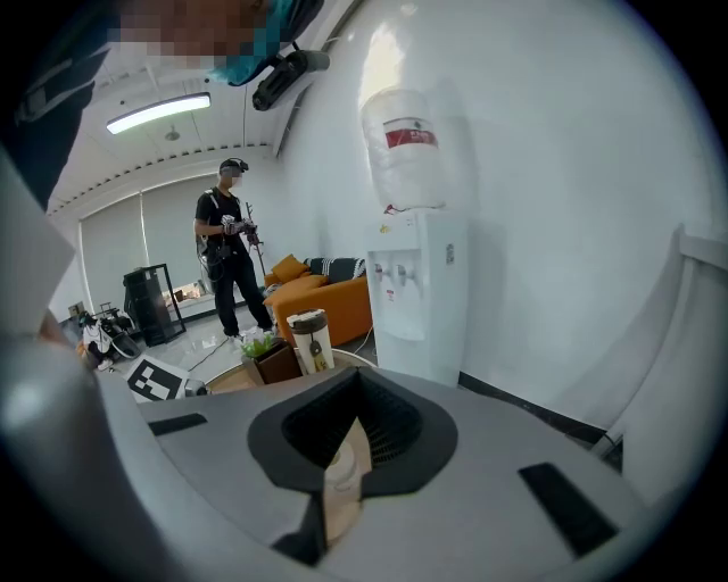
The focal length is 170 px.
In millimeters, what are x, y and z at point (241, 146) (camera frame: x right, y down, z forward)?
(-2141, -2430, 2092)

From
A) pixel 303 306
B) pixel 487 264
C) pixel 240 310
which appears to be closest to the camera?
pixel 487 264

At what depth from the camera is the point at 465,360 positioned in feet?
2.360

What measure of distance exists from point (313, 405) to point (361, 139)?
1.320 metres

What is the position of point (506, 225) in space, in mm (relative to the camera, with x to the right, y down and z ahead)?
(480, -202, 463)

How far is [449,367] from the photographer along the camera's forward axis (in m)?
0.639

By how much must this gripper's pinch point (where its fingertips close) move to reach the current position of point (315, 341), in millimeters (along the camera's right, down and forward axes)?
(-97, 67, 239)

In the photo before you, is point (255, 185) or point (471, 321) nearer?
point (471, 321)

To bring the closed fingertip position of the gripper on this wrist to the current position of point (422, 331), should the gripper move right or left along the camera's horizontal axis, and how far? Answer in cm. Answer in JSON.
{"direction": "right", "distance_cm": 19.3}

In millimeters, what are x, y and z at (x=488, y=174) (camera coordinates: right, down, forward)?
(429, -385, 454)

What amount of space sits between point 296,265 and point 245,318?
1.459 metres

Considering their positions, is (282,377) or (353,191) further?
(353,191)

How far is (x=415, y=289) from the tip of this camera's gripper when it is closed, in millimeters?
450

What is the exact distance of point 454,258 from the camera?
519 millimetres

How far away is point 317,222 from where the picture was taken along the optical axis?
176.2 centimetres

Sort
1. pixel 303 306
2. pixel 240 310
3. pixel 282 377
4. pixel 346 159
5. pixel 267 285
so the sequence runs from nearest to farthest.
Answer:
1. pixel 282 377
2. pixel 303 306
3. pixel 346 159
4. pixel 267 285
5. pixel 240 310

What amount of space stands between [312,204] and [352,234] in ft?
2.850

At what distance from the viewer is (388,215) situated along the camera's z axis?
20.38 inches

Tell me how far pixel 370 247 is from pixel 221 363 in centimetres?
216.9

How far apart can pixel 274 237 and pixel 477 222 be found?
9.760ft

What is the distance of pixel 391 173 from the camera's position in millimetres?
495

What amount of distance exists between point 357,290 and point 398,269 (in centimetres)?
60.3

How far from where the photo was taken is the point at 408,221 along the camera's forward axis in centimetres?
44.9

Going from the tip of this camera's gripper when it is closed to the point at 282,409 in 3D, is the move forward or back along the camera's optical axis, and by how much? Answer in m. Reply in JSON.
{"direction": "back", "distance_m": 0.053}

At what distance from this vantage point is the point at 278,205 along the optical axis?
2.648 meters

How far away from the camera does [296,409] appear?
55 mm
